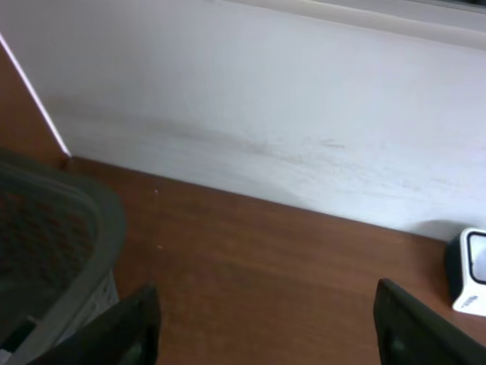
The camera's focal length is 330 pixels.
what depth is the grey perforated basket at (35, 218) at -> 339 mm
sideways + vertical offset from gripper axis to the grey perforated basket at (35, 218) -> left 243 mm, down 110 mm
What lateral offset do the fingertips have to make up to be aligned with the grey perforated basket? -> left 243 mm
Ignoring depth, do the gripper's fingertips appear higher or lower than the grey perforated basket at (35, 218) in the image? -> lower
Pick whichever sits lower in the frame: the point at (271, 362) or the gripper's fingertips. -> the point at (271, 362)
